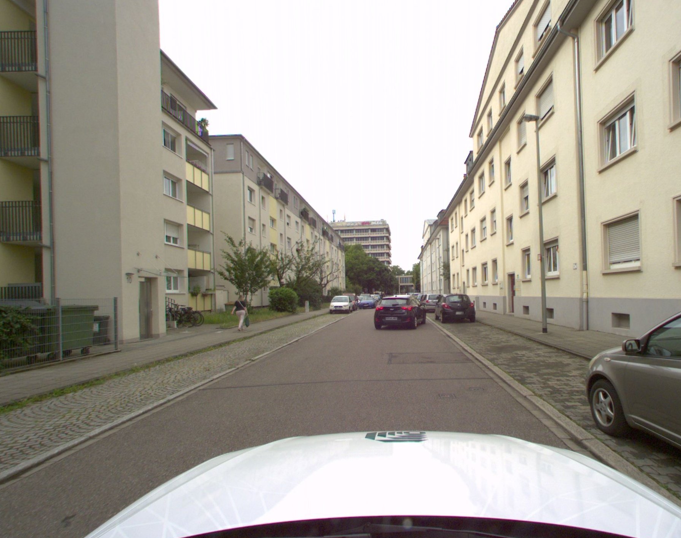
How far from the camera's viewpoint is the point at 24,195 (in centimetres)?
1496

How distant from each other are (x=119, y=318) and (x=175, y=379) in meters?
6.54

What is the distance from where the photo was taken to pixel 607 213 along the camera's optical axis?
10.0 metres

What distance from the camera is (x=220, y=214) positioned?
33259 millimetres

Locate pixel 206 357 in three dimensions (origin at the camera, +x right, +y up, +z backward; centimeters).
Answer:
(-354, -239, -1047)

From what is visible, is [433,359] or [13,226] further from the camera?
[13,226]

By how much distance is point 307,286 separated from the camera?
4255 centimetres

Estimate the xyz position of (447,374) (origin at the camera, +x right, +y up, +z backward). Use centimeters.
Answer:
(198, -191, -646)

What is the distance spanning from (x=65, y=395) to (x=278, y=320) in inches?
642

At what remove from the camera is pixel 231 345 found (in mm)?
12920

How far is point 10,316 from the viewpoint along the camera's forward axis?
8.45 meters

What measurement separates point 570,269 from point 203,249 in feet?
77.6

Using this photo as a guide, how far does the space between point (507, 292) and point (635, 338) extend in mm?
17869

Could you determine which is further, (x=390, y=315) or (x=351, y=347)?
(x=390, y=315)

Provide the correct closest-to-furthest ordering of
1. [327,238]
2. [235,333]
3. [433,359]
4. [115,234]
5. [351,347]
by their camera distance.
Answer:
[433,359] → [351,347] → [115,234] → [235,333] → [327,238]

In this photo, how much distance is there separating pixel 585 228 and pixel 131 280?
50.3 feet

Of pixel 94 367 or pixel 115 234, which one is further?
pixel 115 234

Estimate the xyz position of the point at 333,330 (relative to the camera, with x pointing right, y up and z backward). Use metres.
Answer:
(-0.22, -2.74, -16.78)

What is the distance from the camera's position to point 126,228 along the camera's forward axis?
13.6 metres

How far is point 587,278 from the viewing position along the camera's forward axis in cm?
1113

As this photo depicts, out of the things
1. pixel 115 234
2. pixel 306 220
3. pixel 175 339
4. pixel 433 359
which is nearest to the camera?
pixel 433 359

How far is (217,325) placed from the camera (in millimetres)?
18124

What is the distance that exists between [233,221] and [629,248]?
29491 mm
